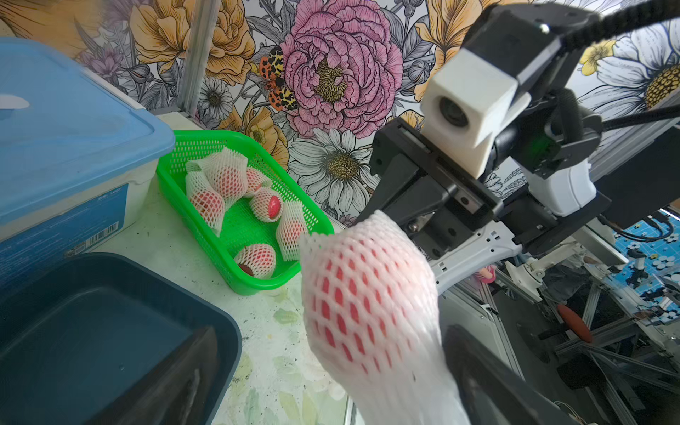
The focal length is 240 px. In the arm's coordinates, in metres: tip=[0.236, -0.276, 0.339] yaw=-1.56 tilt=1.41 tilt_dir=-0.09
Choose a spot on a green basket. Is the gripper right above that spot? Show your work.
Green basket: at (265, 287)
Where the gripper would land: (319, 352)
Error right in the picture ≈ 0.027 m (measured parallel to the ground, though from here the point appears left of the landing spot)
Error up in the picture ≈ 0.176 m
Picture right, in the arm's axes = (cos(yaw), sin(yaw)) = (cos(-1.56), sin(-1.56)) = (0.011, -1.000)
Picture up, in the arm's axes = (-sin(yaw), cos(yaw)) = (1.000, 0.011)
Move = error right * picture right + error up * picture up = 0.027 * (0.011, -1.000) + 0.176 * (1.000, 0.011) = (0.176, -0.025) m
New position = tip + move = (0.236, -0.276) + (0.176, -0.025) = (0.412, -0.301) m
Distance to move = sqrt(0.176^2 + (-0.025)^2) = 0.178 m
Lined up (within 0.02 m)? 0.178 >= 0.02, so no
